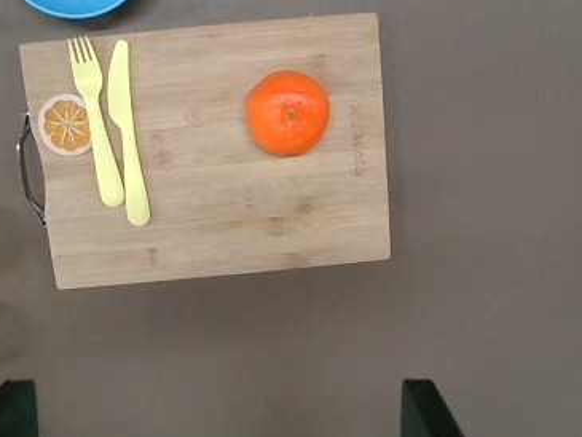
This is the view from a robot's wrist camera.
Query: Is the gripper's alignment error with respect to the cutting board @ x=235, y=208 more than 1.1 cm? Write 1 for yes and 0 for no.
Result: 1
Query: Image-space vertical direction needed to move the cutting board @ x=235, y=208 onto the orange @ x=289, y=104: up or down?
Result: up
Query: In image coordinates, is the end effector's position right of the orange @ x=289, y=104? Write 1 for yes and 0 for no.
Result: 0
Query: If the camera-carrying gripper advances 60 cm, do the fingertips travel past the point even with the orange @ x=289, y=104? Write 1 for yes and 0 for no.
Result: 1
